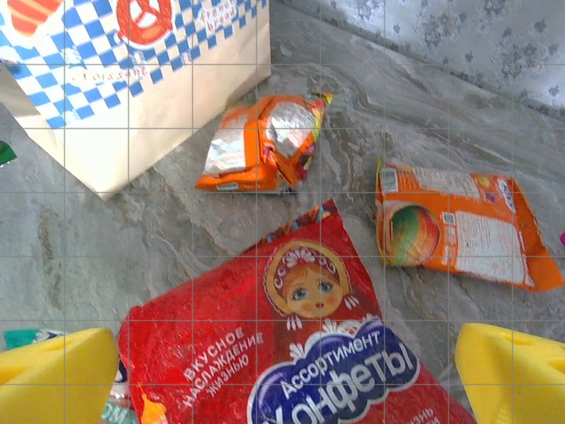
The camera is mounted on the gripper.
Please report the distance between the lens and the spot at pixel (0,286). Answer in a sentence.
The spot at pixel (0,286) lies at roughly 31.4 centimetres from the camera.
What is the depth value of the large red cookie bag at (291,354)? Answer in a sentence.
The distance between the camera and the large red cookie bag at (291,354) comes out to 23.6 centimetres.
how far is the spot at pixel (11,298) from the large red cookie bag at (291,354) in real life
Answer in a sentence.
The straight-line distance between the large red cookie bag at (291,354) and the spot at pixel (11,298) is 26.3 centimetres.
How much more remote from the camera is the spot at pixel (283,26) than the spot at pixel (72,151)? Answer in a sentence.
The spot at pixel (283,26) is farther from the camera than the spot at pixel (72,151) by 24.6 centimetres.
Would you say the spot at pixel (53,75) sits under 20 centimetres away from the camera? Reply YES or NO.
NO
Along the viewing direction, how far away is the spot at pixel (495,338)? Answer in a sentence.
The distance between the camera and the spot at pixel (495,338) comes out to 7.9 centimetres.
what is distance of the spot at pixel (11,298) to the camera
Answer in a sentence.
From the lens, the spot at pixel (11,298) is about 30.9 centimetres away.
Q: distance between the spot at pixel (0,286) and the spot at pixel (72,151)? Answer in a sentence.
A string stretched from the spot at pixel (0,286) to the spot at pixel (72,151) would measure 14.3 centimetres.
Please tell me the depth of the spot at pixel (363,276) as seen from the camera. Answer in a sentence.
Seen from the camera, the spot at pixel (363,276) lies at a depth of 28.3 centimetres.
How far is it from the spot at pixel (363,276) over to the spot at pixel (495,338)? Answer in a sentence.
As the crow flies, the spot at pixel (363,276) to the spot at pixel (495,338) is 20.6 centimetres.
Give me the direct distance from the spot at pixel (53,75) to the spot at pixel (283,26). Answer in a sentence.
Between the spot at pixel (53,75) and the spot at pixel (283,26), the distance is 39.7 centimetres.
